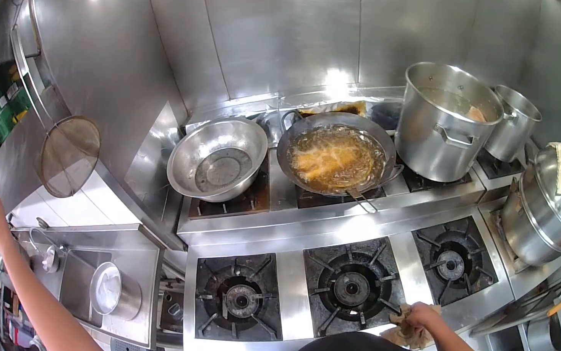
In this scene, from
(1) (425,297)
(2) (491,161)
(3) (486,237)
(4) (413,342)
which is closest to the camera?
(4) (413,342)

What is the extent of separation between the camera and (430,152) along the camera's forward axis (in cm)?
67.3

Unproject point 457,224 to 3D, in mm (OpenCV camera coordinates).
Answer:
(686, 197, 716)

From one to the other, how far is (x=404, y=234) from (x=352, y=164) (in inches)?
12.67

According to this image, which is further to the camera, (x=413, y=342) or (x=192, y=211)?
(x=192, y=211)

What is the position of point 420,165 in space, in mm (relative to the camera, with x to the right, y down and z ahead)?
(490, -37, 727)

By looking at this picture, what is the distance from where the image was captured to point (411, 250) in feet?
2.296

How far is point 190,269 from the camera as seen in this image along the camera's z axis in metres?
0.791

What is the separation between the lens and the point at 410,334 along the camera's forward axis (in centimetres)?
50.7

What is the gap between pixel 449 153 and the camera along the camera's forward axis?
2.131ft

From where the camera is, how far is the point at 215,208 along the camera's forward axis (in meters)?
0.810

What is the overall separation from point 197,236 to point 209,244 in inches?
2.43

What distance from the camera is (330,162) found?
2.543 feet

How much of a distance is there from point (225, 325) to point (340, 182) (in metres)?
0.611

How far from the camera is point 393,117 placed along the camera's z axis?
966 millimetres

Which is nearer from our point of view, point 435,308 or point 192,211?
point 435,308

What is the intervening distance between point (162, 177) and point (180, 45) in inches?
23.41

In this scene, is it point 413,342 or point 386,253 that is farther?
point 386,253

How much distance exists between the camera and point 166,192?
783 millimetres

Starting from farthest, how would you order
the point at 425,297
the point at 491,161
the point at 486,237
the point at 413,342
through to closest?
the point at 491,161
the point at 486,237
the point at 425,297
the point at 413,342

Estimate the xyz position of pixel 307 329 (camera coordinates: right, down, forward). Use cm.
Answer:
(6.5, 46.9, 60.4)

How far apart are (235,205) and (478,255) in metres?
0.974

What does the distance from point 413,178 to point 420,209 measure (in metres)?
0.258
